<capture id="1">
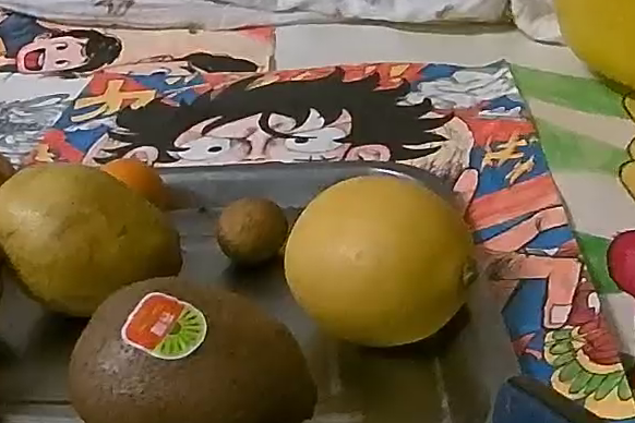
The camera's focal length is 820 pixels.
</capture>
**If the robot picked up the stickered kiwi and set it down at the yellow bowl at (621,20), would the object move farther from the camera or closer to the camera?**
Farther

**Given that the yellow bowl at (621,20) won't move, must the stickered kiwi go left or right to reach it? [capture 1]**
Right

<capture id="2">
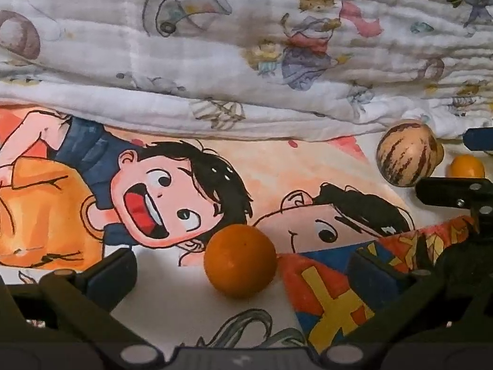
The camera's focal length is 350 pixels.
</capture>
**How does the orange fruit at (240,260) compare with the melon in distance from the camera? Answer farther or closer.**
Closer

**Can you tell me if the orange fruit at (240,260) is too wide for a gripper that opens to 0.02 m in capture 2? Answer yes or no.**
Yes

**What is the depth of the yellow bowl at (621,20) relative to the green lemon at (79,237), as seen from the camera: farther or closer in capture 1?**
Farther

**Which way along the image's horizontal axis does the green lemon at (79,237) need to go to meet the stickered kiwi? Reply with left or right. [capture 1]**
Right

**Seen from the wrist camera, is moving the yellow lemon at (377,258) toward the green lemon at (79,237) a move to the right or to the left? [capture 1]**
Left

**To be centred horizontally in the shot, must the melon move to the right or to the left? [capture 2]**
Left

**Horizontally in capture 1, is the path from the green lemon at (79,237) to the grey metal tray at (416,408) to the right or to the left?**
Right

